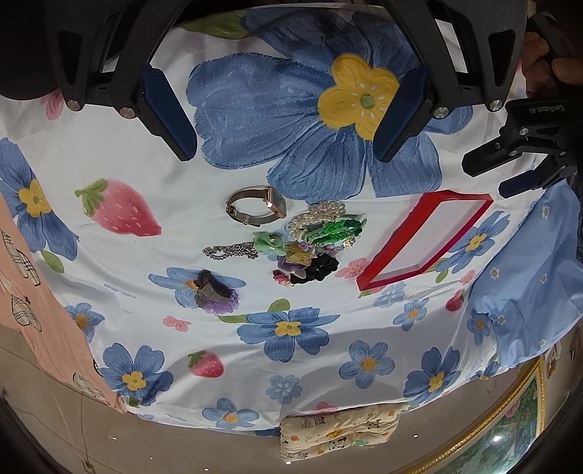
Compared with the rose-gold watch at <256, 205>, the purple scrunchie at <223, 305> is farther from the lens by 0.15 meters.
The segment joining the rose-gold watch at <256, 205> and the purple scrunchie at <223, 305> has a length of 0.25 meters.
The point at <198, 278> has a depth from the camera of 0.36 meters.
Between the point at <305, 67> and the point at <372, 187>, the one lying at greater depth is the point at <372, 187>.
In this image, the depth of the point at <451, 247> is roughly 0.42 meters.
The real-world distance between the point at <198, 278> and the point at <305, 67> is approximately 0.35 meters.
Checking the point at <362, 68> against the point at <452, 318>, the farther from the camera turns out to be the point at <452, 318>.
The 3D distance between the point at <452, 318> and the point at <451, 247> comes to 0.47 meters.
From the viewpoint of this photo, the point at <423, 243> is 0.42 meters away.
